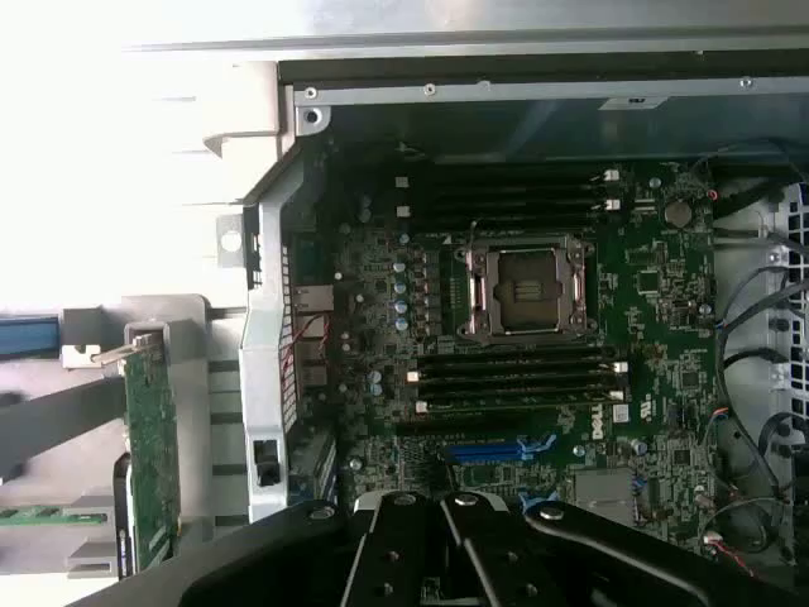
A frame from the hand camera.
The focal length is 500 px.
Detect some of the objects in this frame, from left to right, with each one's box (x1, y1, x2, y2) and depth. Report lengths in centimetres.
- green RAM module: [0, 506, 107, 526]; 34.9 cm
- green computer motherboard: [287, 163, 715, 550]; 36.0 cm
- blue plastic part: [447, 434, 556, 464]; 35.9 cm
- black cable: [713, 176, 799, 220]; 37.6 cm
- black cable: [713, 226, 760, 239]; 37.8 cm
- black cable: [723, 348, 789, 371]; 38.0 cm
- black cable: [723, 503, 784, 554]; 35.7 cm
- black cable: [757, 412, 809, 455]; 35.3 cm

